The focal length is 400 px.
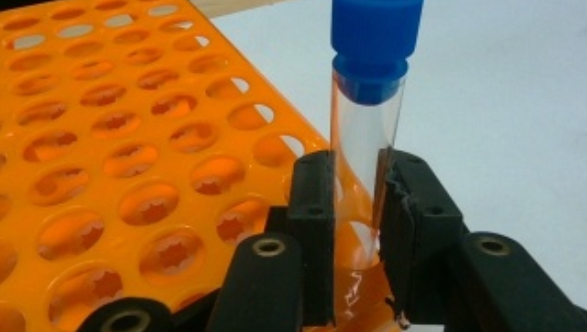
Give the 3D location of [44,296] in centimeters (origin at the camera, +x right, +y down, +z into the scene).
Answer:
(-6.3, 3.3, 10.4)

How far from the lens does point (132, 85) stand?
173 millimetres

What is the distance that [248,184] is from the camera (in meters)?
0.130

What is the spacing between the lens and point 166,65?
0.600ft

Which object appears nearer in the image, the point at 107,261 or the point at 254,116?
the point at 107,261

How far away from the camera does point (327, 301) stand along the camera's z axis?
3.17 inches

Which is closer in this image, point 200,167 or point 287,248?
point 287,248

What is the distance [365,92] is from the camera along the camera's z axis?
6.5 centimetres

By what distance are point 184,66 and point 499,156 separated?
0.532ft

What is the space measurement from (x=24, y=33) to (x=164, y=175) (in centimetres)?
14.0

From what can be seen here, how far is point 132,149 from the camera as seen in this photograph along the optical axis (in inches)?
5.76

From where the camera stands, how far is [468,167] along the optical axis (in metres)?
0.196

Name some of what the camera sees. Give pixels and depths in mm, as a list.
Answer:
- blue cap (375, 26): 56 mm

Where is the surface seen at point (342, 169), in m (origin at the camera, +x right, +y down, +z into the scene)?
(0.010, 0.001, 0.079)

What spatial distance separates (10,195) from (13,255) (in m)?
0.024

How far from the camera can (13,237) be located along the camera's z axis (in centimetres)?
11.7

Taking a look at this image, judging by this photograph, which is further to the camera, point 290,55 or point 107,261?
point 290,55

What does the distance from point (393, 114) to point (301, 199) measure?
0.081 ft
